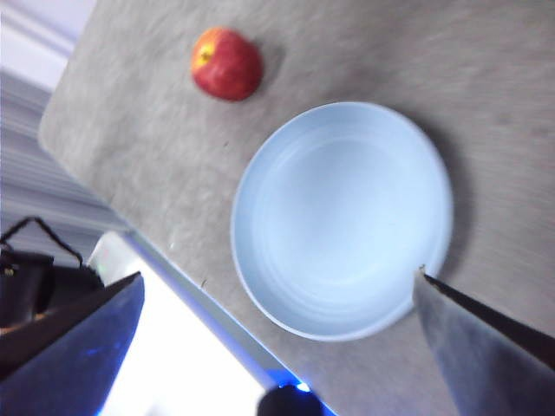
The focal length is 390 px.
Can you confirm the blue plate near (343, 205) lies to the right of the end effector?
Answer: yes
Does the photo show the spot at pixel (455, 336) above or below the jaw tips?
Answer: below
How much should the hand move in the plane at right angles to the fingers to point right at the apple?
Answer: 57 mm left and 67 mm up
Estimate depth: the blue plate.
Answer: 338 mm
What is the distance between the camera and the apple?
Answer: 393 mm
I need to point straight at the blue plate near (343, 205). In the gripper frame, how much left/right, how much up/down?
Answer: 52 mm right and 49 mm down
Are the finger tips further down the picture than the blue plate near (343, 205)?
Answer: yes
